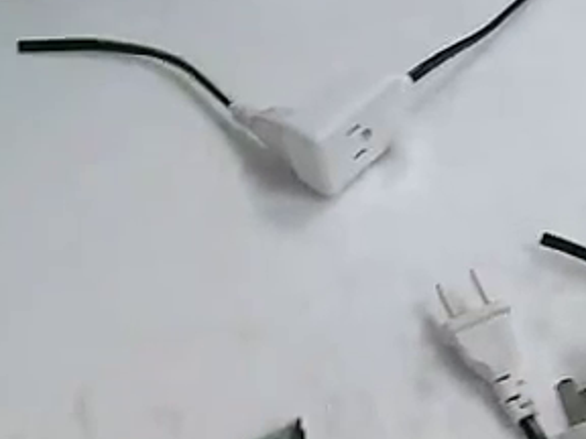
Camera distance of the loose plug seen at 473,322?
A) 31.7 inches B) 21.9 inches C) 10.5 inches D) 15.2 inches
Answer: C)
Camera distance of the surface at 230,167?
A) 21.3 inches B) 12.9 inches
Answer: B)
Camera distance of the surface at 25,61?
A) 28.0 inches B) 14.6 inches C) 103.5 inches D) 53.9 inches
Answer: B)
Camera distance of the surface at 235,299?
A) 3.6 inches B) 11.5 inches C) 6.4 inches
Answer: B)
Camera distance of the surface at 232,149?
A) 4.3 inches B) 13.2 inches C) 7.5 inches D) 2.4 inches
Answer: B)
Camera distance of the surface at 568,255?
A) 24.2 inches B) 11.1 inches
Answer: B)
